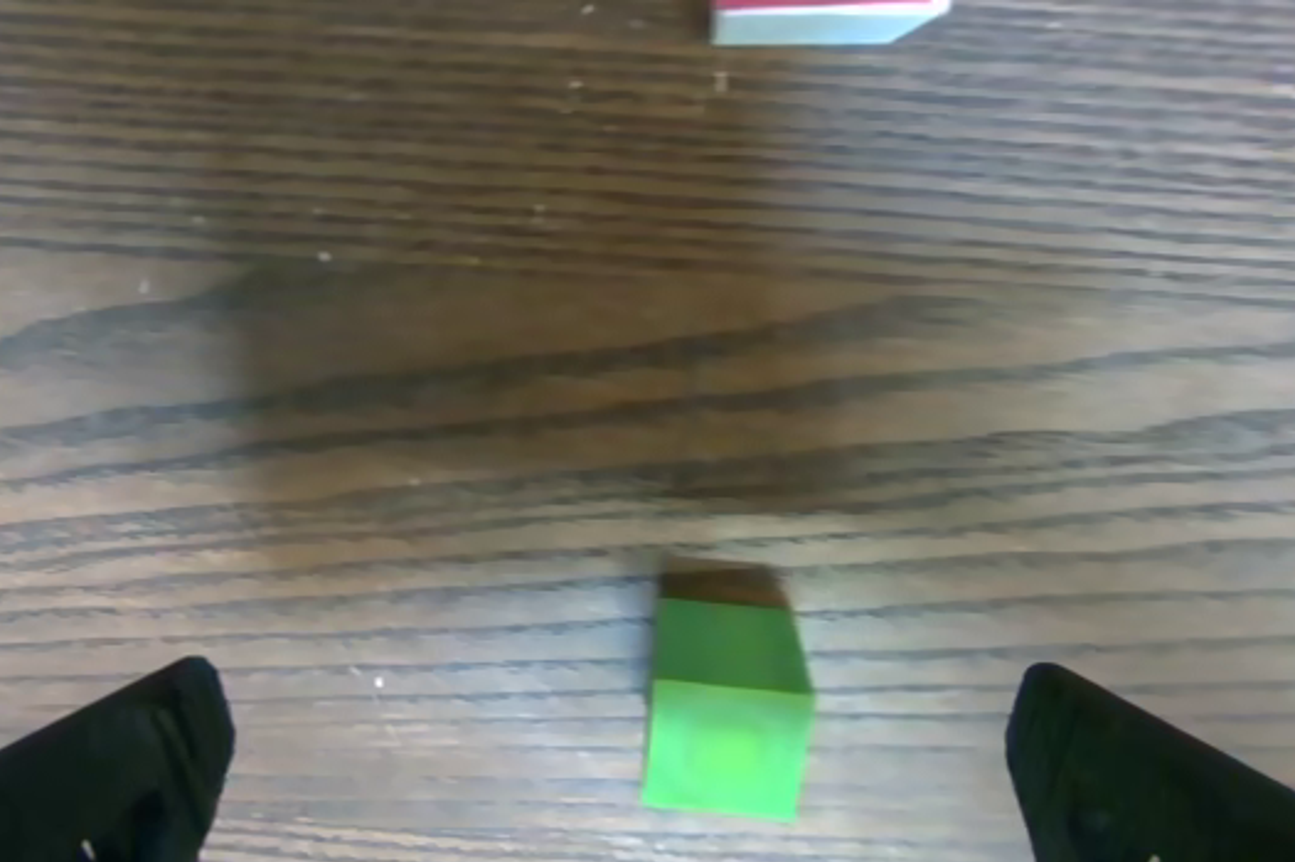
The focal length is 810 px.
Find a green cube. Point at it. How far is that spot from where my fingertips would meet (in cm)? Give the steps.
Where the fingertips would meet: at (622, 700), depth ≈ 9.9 cm
Green cube: at (729, 673), depth ≈ 13.1 cm
Ahead = object depth − fingertip depth = 13.1 − 9.9 = 3.2 cm
Right of the fingertips ≈ 1.8 cm
Down from the fingertips ≈ 0.5 cm
Total distance = √(ahead² + right² + down²) = √(3.2² + 1.8² + 0.5²) = 3.7 cm
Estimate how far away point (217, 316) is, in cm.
13.9
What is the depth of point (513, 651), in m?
0.16
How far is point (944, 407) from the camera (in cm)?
13.6
